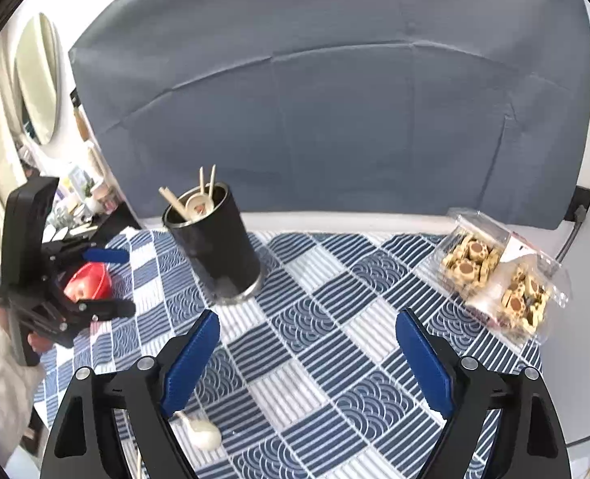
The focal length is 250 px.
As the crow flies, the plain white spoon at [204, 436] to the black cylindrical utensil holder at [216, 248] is 0.25 m.
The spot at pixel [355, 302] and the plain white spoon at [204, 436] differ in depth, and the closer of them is the plain white spoon at [204, 436].
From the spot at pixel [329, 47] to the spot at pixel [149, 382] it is 0.40 m.
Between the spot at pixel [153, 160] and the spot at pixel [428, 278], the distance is 0.62 m.
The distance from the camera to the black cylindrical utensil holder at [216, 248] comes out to 0.31 m.
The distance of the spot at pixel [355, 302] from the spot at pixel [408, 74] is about 0.34 m.
